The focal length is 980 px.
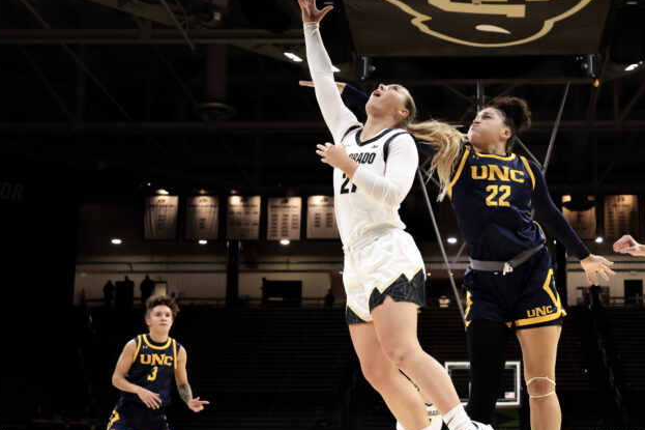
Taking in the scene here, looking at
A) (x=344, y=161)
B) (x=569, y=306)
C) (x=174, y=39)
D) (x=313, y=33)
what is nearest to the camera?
(x=344, y=161)

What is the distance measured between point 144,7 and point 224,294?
55.7 ft

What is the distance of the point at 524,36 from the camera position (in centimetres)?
1157

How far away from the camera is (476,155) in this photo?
518cm

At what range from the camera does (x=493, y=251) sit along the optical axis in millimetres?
5026

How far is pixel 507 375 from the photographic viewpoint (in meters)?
20.8

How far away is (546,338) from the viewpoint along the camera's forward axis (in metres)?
5.02

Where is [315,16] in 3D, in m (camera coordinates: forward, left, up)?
(5.01, 0.03, 1.00)

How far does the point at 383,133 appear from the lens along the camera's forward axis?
4.77m

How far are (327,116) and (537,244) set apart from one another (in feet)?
4.23

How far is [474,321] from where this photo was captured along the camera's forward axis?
5034mm

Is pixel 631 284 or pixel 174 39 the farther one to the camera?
pixel 631 284

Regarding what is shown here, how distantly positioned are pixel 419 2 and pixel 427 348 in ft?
55.6

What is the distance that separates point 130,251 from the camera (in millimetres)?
35036

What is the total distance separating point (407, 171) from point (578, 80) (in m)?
6.78

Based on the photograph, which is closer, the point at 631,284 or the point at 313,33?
the point at 313,33

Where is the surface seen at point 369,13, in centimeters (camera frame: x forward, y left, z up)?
(1158, -55, 235)

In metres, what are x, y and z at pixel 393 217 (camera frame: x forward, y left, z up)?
(4.67, -0.34, -0.01)

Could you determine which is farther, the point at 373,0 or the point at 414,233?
the point at 414,233

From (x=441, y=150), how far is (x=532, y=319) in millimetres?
1002

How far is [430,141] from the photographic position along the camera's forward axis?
5.06 metres

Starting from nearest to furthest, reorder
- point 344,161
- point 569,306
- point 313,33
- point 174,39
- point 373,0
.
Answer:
point 344,161 → point 313,33 → point 373,0 → point 174,39 → point 569,306

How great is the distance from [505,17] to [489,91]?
32.9 ft
